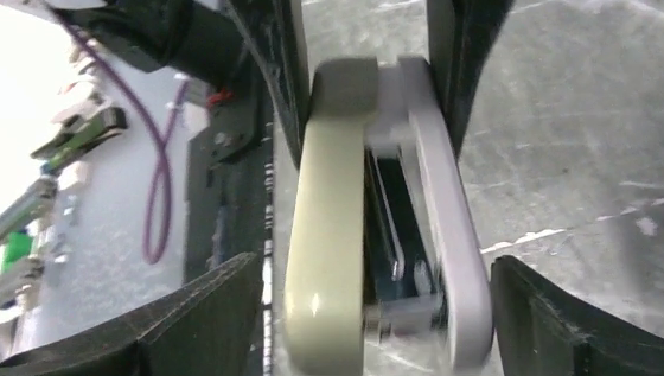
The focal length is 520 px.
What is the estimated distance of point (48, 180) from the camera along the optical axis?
80.2 centimetres

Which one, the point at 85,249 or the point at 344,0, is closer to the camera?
the point at 344,0

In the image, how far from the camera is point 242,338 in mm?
138

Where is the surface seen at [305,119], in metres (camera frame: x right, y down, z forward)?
(-0.007, -0.019, 0.148)

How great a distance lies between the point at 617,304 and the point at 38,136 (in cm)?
84.9

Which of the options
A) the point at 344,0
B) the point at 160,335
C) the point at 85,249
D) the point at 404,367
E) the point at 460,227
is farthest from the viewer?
the point at 85,249

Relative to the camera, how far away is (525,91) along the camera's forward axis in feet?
0.875

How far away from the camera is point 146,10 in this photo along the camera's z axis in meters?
0.400

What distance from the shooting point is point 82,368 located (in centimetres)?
7.2

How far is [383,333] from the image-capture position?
11.1cm

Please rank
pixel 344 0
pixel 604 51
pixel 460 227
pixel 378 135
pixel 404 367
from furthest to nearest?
pixel 344 0 → pixel 404 367 → pixel 604 51 → pixel 378 135 → pixel 460 227

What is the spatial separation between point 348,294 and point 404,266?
0.060 feet

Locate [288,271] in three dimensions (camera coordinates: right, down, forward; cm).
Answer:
(-0.9, 1.8, 11.2)

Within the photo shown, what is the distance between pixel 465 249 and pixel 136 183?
544 mm

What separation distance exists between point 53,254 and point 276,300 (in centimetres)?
49.9

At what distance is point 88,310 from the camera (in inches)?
23.87

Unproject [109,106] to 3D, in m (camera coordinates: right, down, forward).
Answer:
(-0.266, -0.099, 0.662)

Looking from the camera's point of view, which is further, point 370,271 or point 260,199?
point 260,199

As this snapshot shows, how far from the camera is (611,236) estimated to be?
214 mm

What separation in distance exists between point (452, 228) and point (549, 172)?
0.154 meters

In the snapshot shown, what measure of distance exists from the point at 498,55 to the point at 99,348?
10.32 inches

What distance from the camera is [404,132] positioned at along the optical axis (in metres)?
0.140
